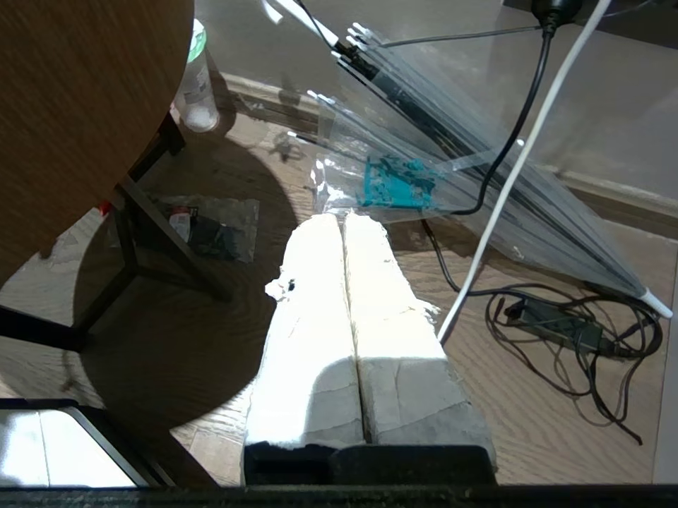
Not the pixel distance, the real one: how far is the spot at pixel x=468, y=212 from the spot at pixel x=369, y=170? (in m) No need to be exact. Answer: Approx. 0.13 m
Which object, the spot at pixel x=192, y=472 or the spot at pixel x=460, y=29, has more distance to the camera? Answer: The spot at pixel x=192, y=472
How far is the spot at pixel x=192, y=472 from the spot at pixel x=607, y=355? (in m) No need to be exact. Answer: Approx. 0.60 m
